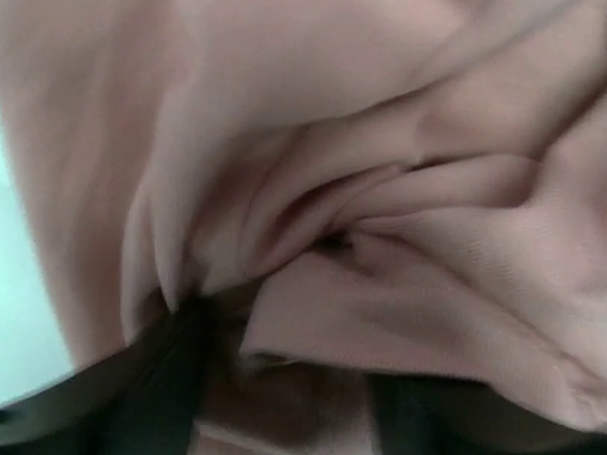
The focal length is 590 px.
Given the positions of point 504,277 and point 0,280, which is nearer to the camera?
point 504,277

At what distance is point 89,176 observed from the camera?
0.420 ft

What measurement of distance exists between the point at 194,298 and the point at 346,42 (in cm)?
6.4

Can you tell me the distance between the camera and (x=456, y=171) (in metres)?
0.115

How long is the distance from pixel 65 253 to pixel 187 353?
0.040 meters

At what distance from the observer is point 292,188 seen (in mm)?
119

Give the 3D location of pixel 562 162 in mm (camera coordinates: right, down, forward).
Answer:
(50, -12, 112)

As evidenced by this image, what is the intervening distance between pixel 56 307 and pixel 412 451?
0.317 feet

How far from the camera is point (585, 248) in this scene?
11.1 cm

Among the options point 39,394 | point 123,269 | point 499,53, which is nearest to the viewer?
point 39,394

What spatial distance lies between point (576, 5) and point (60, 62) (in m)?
0.101

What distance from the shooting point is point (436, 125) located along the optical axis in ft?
0.378

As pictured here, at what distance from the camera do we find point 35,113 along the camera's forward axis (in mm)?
125

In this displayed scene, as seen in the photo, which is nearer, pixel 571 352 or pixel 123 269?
pixel 571 352

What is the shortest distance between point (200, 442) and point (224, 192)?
0.190 feet

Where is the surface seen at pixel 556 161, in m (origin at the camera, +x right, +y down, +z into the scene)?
(0.049, -0.013, 0.113)

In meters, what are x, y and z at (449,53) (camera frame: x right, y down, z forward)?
(0.027, -0.032, 0.108)

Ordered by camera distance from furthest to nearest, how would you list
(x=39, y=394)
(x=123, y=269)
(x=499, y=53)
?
1. (x=123, y=269)
2. (x=499, y=53)
3. (x=39, y=394)

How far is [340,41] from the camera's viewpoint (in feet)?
0.353

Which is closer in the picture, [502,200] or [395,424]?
[395,424]

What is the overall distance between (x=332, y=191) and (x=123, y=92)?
0.047 metres

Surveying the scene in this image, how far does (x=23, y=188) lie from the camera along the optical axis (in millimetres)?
130

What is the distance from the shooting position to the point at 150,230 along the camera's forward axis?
12.7 centimetres
